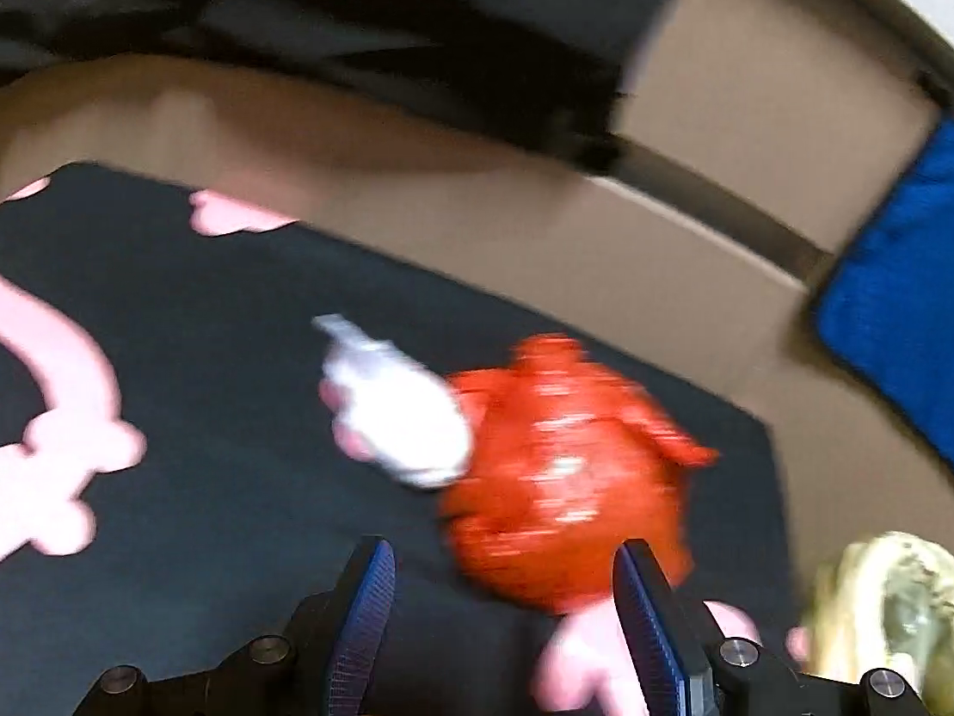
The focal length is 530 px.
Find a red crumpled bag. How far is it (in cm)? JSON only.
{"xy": [569, 475], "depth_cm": 17.1}
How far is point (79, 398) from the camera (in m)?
0.183
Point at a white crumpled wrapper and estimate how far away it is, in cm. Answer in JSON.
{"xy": [396, 414], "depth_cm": 21.1}
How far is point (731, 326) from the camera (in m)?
0.318
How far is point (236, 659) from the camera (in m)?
0.069
